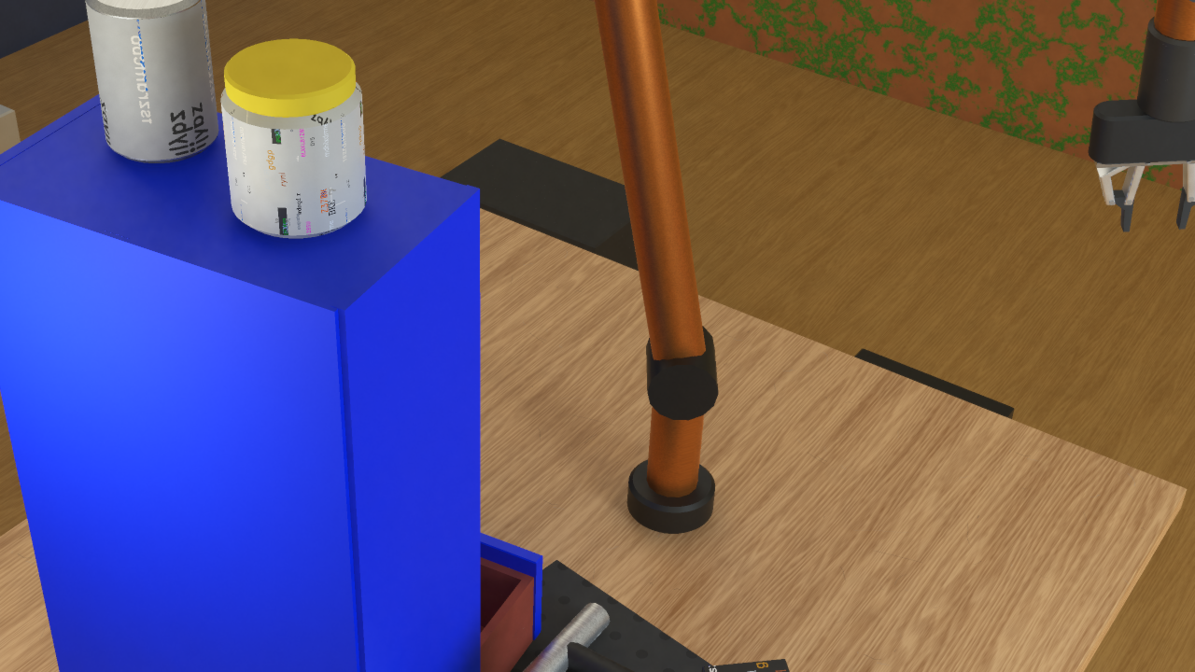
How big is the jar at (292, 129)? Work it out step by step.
True span: about 12.2 cm
Opposite edges: (288, 40), (298, 237)
Apparent span = sqrt((298 - 288)^2 + (237 - 40)^2) = 197 px
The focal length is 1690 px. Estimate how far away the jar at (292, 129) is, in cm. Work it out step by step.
Distance = focal length * true span / apparent span = 1690 * 12.2 / 197 = 104.7 cm
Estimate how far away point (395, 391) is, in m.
1.079
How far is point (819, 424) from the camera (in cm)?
180.4
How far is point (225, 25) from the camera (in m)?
4.666
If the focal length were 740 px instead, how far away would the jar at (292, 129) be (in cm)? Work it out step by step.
Distance = focal length * true span / apparent span = 740 * 12.2 / 197 = 45.8 cm
